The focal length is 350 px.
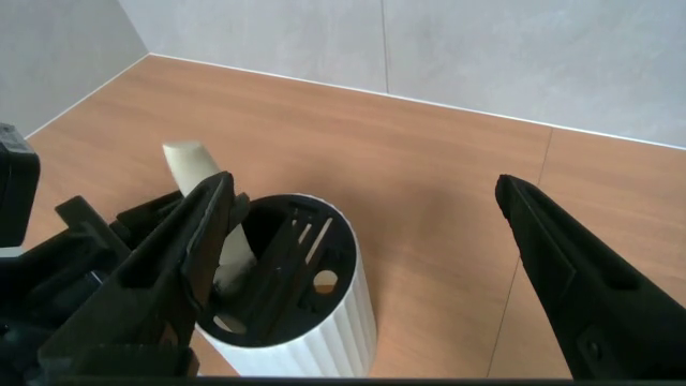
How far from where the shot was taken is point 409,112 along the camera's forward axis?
2.316ft

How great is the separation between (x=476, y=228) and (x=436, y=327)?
16.3 centimetres

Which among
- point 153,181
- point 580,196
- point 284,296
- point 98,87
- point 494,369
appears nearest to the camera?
point 284,296

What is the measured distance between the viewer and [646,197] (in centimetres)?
49.8

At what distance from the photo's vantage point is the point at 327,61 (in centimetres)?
73.5

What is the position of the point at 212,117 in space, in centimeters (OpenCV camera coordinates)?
(-31.1, -18.3, 84.3)

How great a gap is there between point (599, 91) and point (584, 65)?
0.05 m

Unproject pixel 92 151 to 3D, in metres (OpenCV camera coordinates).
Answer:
(-0.609, -0.102, 0.849)

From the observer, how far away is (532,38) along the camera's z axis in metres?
0.51

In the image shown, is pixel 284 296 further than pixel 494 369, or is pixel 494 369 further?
pixel 494 369

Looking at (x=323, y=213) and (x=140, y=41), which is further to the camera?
(x=140, y=41)

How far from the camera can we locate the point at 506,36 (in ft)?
1.73

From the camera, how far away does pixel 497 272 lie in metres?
0.47

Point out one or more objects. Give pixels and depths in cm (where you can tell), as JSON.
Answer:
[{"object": "holder", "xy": [321, 321], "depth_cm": 26.8}, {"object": "cream handle", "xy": [193, 169]}]

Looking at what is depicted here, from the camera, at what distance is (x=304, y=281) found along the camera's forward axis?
0.958 feet

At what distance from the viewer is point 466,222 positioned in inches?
20.83

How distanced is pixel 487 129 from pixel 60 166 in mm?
965

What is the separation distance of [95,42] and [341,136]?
750 millimetres
